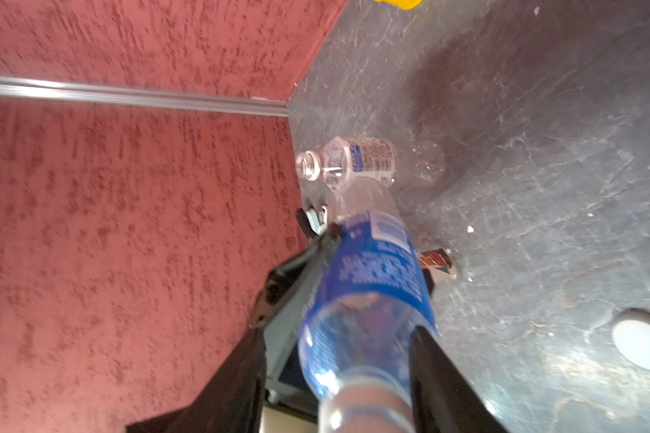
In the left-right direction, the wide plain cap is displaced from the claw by 26 cm to the right.
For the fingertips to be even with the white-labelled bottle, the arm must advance 23 cm.
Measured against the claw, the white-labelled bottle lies right.
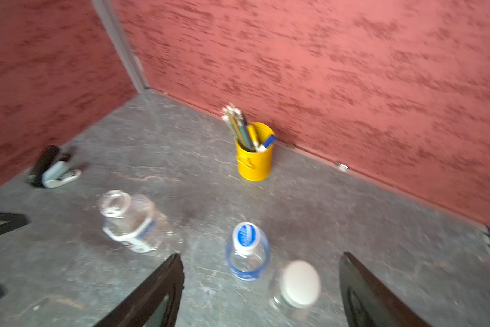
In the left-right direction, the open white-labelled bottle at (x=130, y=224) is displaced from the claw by 17 cm to the left.
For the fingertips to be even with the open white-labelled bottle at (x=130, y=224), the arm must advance 12 cm.
